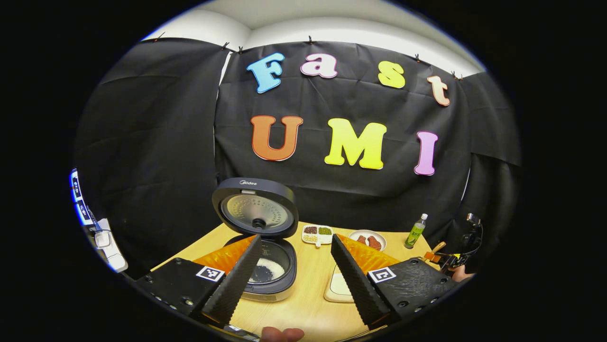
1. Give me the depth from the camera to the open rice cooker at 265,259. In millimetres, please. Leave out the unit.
424
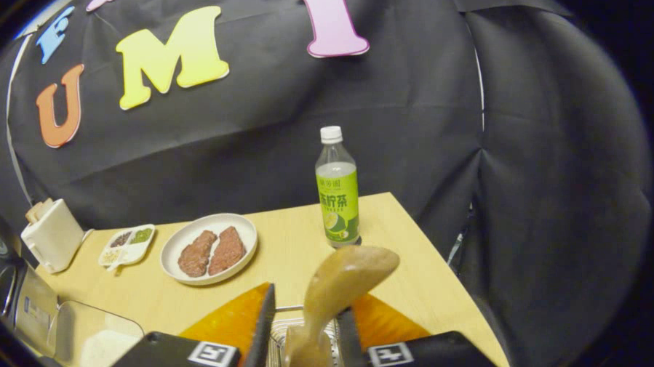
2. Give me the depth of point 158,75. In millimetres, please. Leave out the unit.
468
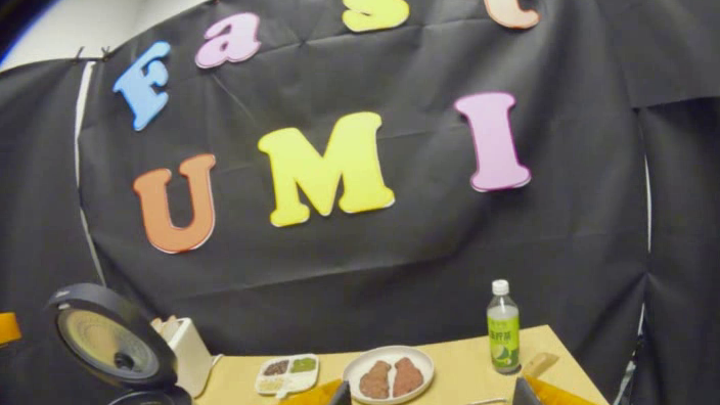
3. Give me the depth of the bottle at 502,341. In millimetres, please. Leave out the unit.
523
